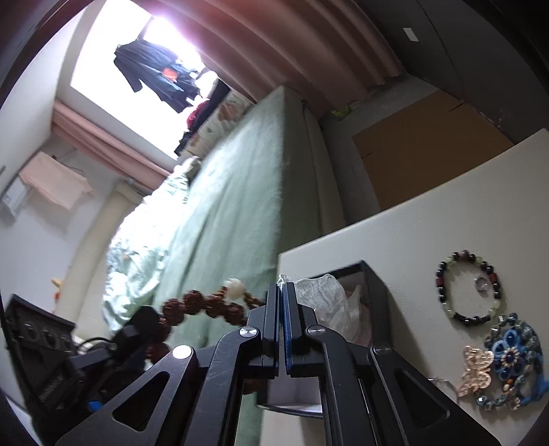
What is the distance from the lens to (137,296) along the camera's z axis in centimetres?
71.4

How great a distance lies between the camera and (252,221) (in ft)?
1.420

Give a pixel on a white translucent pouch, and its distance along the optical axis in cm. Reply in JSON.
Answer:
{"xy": [323, 295], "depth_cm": 13.7}

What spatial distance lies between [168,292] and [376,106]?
57.56 inches

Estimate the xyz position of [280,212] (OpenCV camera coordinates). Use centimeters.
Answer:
(0.6, -4.6, 40.2)

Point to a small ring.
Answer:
(482, 283)

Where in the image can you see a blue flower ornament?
(513, 360)

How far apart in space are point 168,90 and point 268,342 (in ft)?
6.897

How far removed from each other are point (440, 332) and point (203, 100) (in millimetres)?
2488

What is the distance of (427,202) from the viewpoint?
0.581ft

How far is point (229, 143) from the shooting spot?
3.792 ft

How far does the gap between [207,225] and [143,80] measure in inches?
72.22

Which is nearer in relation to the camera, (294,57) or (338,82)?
(294,57)

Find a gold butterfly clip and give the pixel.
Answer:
(477, 369)

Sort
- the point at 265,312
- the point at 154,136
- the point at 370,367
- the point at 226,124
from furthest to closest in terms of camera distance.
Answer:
the point at 154,136
the point at 226,124
the point at 265,312
the point at 370,367

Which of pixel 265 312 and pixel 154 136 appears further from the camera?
pixel 154 136

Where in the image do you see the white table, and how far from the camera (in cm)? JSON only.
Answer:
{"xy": [446, 220], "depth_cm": 15.4}

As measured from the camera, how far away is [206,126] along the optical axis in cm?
149.9

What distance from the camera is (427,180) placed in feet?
2.024

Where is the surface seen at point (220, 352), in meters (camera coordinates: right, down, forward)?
(-0.020, 0.041, 0.066)

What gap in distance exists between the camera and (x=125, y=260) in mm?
862

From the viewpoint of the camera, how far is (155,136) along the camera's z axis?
1646 millimetres
